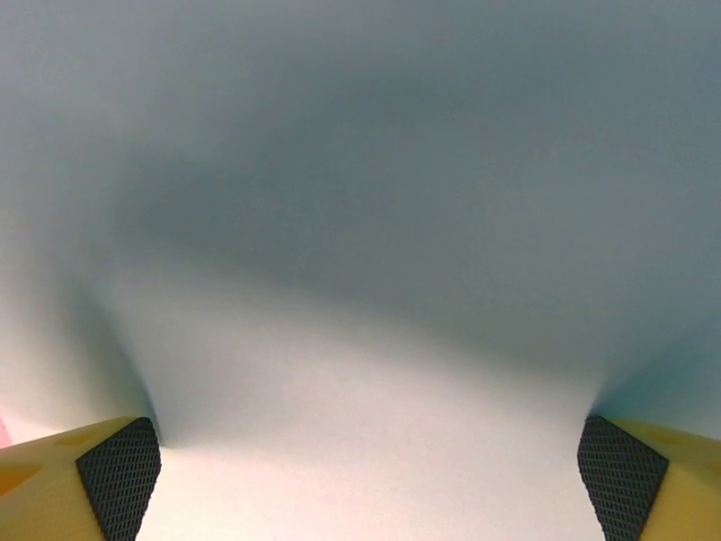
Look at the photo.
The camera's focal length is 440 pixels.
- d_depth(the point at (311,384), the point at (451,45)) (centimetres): 3
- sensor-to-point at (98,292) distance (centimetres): 8
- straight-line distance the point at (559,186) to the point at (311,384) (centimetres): 6
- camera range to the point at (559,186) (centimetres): 7
